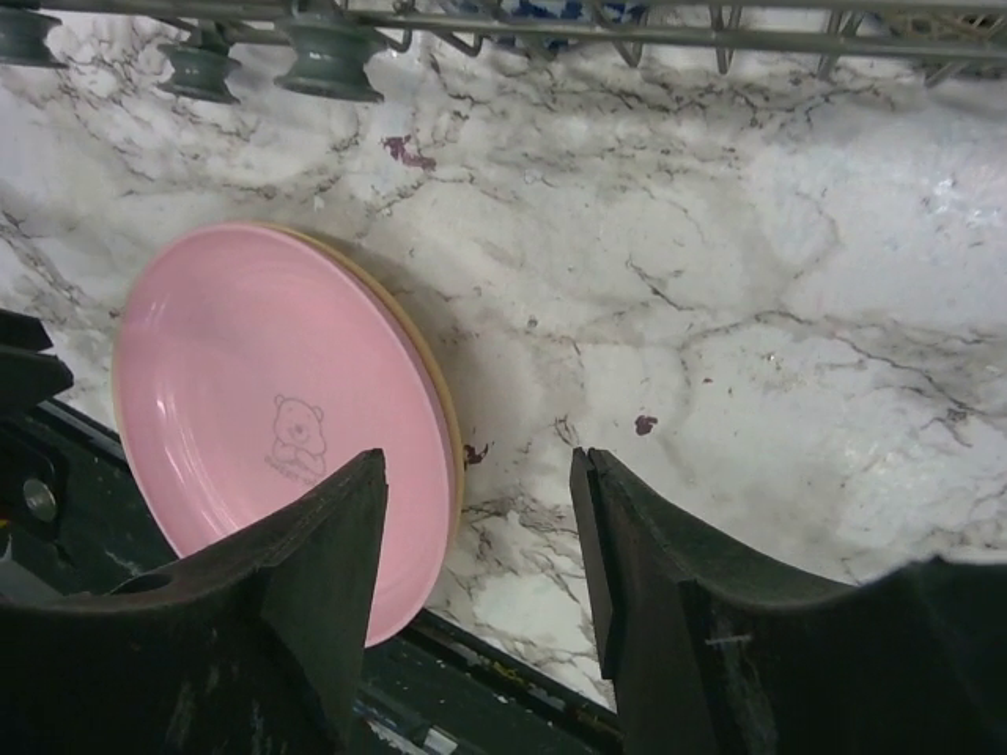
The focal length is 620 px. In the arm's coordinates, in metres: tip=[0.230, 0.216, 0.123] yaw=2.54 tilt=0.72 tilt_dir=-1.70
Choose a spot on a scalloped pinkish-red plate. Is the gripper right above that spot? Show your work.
Scalloped pinkish-red plate: pixel (263, 368)
Where the gripper would land: (596, 369)
Error right in the picture ≈ -0.159 m
Error up in the picture ≈ -0.007 m
Picture right, in the arm's axes = (cos(yaw), sin(yaw)) = (cos(2.54), sin(2.54)) = (-0.824, 0.566)
Picture up, in the arm's axes = (-sin(yaw), cos(yaw)) = (-0.566, -0.824)
Move = error right * picture right + error up * picture up = -0.159 * (-0.824, 0.566) + (-0.007) * (-0.566, -0.824) = (0.135, -0.084) m
Target = tip + move = (0.230, 0.216) + (0.135, -0.084) = (0.365, 0.132) m
Distance to move = sqrt(0.135^2 + (-0.084)^2) = 0.159 m
Lined up (within 0.02 m)? 0.159 >= 0.02, so no
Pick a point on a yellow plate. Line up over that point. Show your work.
Yellow plate: pixel (411, 331)
Where the gripper would land: (596, 369)
Error right in the picture ≈ -0.067 m
Error up in the picture ≈ 0.017 m
Picture right, in the arm's axes = (cos(yaw), sin(yaw)) = (cos(2.54), sin(2.54)) = (-0.824, 0.566)
Picture up, in the arm's axes = (-sin(yaw), cos(yaw)) = (-0.566, -0.824)
Move = error right * picture right + error up * picture up = -0.067 * (-0.824, 0.566) + 0.017 * (-0.566, -0.824) = (0.046, -0.052) m
Target = tip + move = (0.230, 0.216) + (0.046, -0.052) = (0.276, 0.164) m
Distance to move = sqrt(0.046^2 + (-0.052)^2) = 0.069 m
Lined up to begin with (within 0.02 m)? 0.069 >= 0.02, so no
